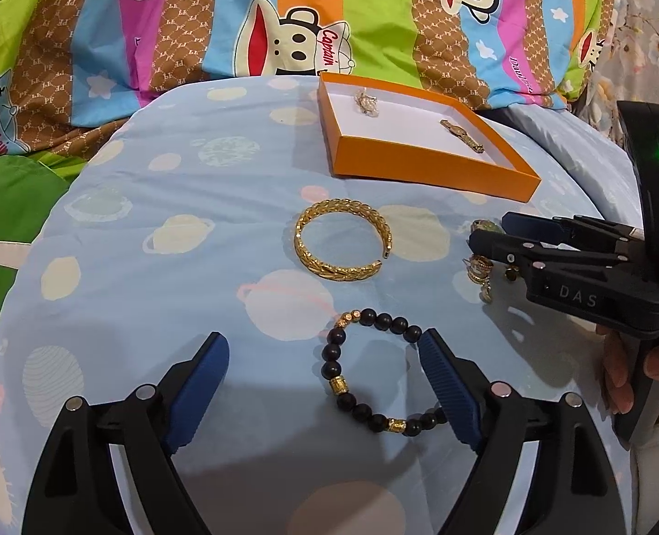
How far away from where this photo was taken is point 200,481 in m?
0.080

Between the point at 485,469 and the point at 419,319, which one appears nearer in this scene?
the point at 485,469

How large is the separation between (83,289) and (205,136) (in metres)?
0.172

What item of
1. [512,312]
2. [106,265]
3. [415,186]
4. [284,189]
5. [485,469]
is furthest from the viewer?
[415,186]

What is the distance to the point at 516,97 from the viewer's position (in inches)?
17.27

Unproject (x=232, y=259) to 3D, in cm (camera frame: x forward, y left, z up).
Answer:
(14.6, 5.2, 0.4)

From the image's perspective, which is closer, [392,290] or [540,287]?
[540,287]

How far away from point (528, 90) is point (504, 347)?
69.5cm

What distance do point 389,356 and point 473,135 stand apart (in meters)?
0.323

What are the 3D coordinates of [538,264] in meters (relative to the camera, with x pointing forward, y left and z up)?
(0.110, -0.101, 0.000)

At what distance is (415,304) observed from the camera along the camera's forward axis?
0.146 m

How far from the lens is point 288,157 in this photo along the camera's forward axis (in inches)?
8.35

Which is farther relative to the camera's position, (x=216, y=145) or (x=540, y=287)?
(x=216, y=145)

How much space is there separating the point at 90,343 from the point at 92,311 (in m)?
0.019

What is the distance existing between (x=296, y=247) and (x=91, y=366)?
13.0 cm

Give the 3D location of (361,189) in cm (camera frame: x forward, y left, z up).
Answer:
(19.8, -2.3, 5.6)

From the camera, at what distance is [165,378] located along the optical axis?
7.7 cm

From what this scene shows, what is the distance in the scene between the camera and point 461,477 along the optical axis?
0.299 feet

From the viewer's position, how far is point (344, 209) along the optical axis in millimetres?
181

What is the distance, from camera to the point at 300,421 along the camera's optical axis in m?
0.103

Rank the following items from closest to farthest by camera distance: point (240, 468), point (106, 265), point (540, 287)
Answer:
point (240, 468) < point (540, 287) < point (106, 265)

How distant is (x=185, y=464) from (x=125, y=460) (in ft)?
0.097

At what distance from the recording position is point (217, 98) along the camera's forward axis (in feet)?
0.917
